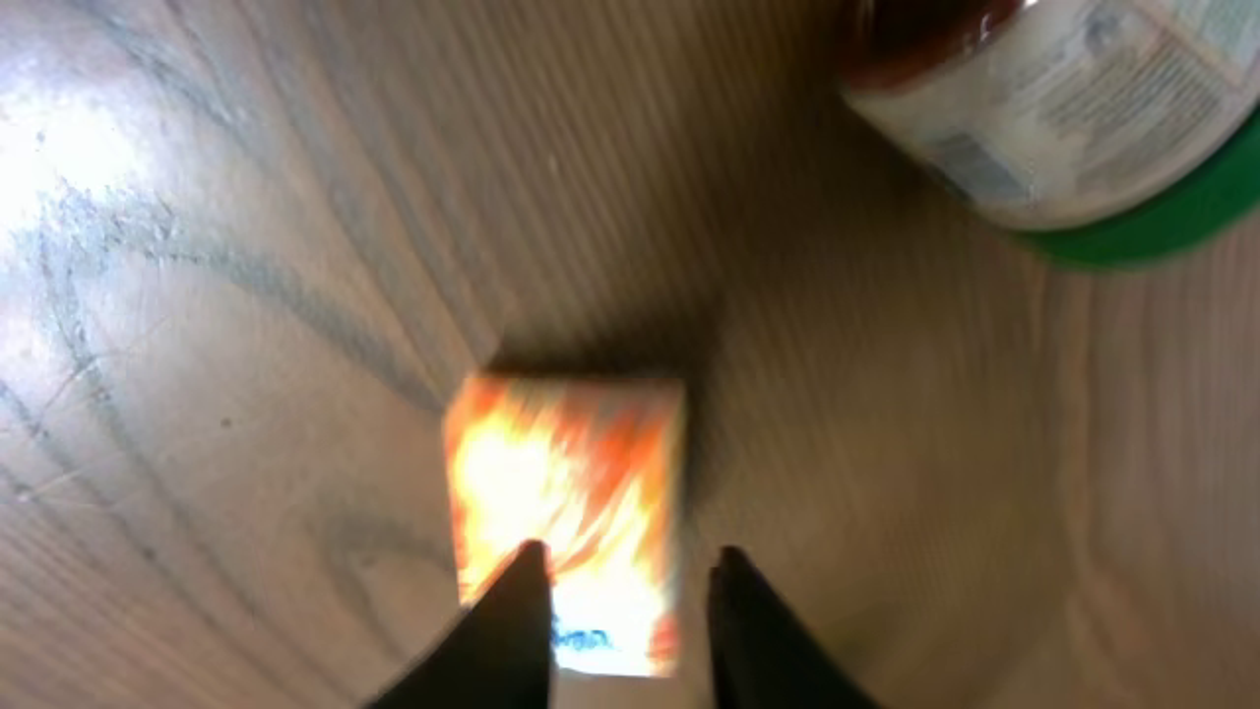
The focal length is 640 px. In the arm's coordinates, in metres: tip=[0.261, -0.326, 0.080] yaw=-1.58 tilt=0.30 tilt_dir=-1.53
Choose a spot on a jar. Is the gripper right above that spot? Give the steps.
Jar: at (1070, 105)
Where the gripper would land: (533, 342)
Offset right in the image ≈ 0.088 m
Offset up in the image ≈ 0.064 m
Image right, in the arm's axes = (cos(yaw), sin(yaw)) = (cos(-1.58), sin(-1.58)) = (-0.009, -1.000)
Image up, in the arm's axes = (-sin(yaw), cos(yaw)) = (1.000, -0.009)
Move = offset right * image right + offset up * image up = 0.088 * (-0.009, -1.000) + 0.064 * (1.000, -0.009) = (0.063, -0.089) m
New position = tip + move = (0.261, -0.326) + (0.063, -0.089) = (0.324, -0.415) m
Length of the move = sqrt(0.063^2 + (-0.089)^2) = 0.109 m
Lined up (within 0.02 m)? 0.109 >= 0.02, so no
